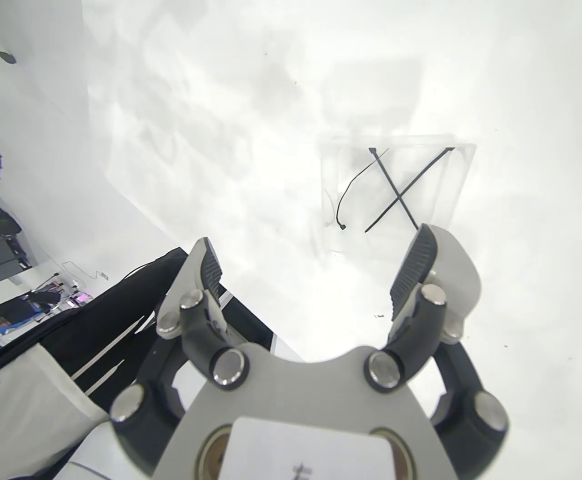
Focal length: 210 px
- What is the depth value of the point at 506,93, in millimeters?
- about 126 millimeters
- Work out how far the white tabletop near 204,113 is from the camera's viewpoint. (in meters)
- about 0.212 meters
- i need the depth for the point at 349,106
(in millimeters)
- about 161 millimeters
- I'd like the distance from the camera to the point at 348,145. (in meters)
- about 0.174 meters
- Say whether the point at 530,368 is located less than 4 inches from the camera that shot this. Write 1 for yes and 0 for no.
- 0
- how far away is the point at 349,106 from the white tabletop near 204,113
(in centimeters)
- about 15.2 centimeters
